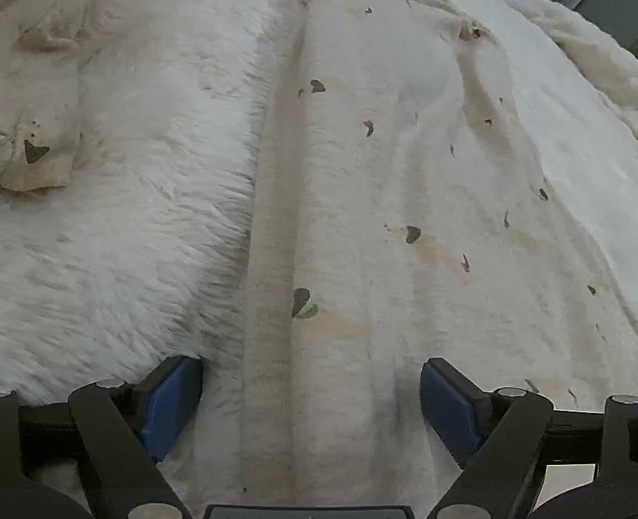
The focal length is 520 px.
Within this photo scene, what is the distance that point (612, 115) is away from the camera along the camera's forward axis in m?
0.850

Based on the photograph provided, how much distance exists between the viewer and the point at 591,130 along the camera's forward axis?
2.138ft

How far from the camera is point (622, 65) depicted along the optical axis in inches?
38.74

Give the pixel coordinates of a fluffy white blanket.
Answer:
(15, 305)

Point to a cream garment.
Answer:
[396,181]

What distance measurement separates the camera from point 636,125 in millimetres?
878

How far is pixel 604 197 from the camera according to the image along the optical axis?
1.576 ft
